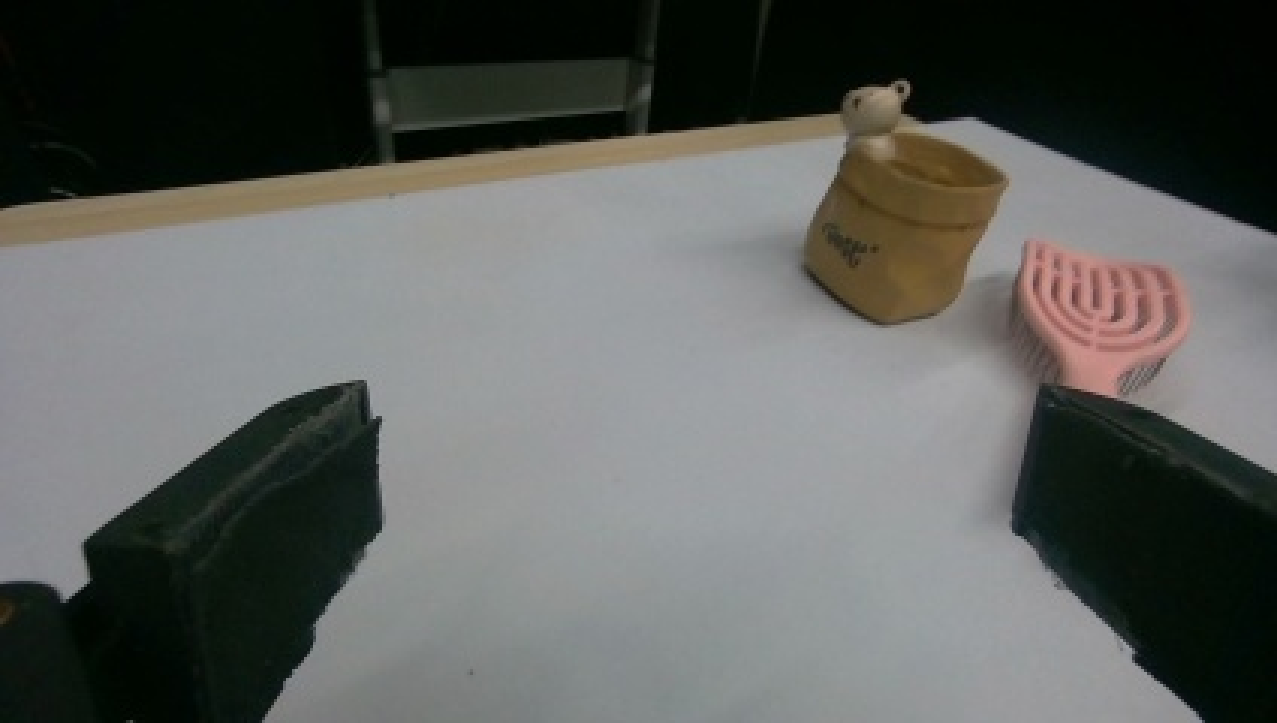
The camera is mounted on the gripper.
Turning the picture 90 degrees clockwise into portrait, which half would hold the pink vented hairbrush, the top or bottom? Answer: bottom
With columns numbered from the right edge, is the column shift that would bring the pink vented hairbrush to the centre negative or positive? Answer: positive
